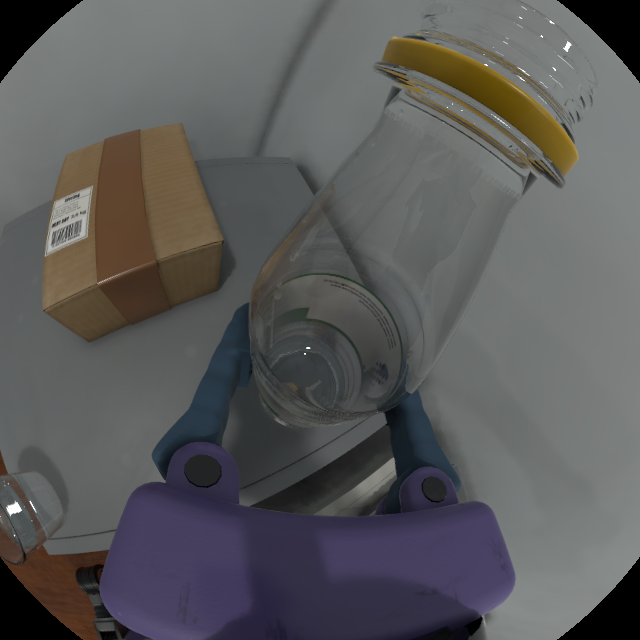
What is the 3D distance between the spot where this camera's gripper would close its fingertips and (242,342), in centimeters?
4.9

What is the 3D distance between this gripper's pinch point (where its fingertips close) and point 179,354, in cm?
15.6

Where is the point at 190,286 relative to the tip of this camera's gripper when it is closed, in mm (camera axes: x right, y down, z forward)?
(-120, -44, 66)

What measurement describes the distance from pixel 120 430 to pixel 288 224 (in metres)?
0.324

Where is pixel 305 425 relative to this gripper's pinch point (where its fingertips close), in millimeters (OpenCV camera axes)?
(-5, 35, -35)

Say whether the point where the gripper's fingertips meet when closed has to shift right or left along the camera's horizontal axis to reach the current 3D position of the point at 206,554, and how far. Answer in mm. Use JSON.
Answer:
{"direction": "left", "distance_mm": 16}

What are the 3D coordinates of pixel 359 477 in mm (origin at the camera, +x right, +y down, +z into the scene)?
(48, 193, 247)

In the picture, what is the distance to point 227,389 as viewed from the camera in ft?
0.250

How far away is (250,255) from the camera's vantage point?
0.277 metres

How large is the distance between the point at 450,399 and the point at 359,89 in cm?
45.8

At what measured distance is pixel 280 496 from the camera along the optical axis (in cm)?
26.5

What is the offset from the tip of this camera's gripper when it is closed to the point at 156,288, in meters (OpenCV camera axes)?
(-0.135, -0.038, 0.032)

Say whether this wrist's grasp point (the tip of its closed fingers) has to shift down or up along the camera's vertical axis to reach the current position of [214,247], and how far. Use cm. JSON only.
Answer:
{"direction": "up", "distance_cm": 6.9}

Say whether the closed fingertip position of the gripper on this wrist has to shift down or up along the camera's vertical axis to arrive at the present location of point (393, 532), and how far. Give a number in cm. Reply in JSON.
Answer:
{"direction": "down", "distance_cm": 2.9}

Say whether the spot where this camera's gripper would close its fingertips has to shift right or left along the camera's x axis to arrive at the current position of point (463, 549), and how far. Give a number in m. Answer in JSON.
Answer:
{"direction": "right", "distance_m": 0.032}

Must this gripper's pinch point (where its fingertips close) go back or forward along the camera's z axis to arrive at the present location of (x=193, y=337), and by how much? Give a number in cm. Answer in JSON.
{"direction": "forward", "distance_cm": 8.3}

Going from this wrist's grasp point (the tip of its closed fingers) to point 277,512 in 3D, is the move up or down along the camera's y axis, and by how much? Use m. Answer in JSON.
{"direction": "down", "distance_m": 0.025}

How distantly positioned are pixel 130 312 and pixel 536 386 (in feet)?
1.343

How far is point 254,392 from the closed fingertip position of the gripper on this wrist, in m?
0.126

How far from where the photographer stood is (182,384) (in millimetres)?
199
